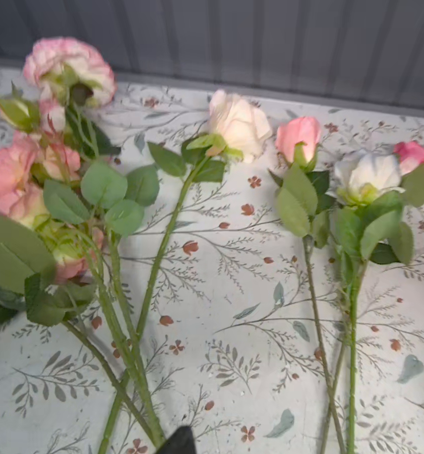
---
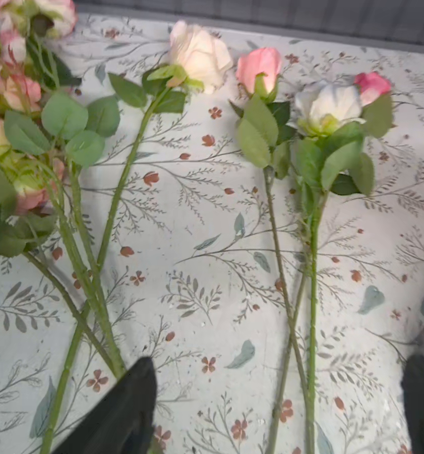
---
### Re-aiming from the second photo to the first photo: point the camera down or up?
Up.

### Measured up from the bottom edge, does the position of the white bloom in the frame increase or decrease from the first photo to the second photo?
Increase.

